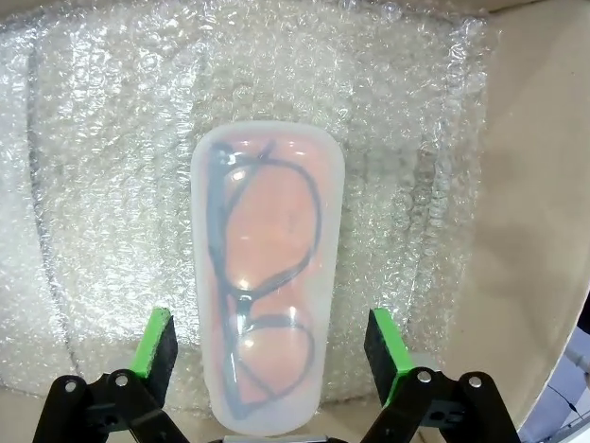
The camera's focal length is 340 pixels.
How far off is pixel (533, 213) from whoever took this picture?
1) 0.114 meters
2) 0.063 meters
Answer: 1
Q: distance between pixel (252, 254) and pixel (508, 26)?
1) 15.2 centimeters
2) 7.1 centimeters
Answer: 1
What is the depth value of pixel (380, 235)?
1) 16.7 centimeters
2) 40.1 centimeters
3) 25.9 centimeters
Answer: 1
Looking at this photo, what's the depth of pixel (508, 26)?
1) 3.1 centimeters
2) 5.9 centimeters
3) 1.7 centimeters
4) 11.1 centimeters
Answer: 4
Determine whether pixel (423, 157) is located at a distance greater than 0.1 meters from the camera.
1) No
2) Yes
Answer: 2
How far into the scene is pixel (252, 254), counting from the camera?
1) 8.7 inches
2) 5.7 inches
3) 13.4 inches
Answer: 2
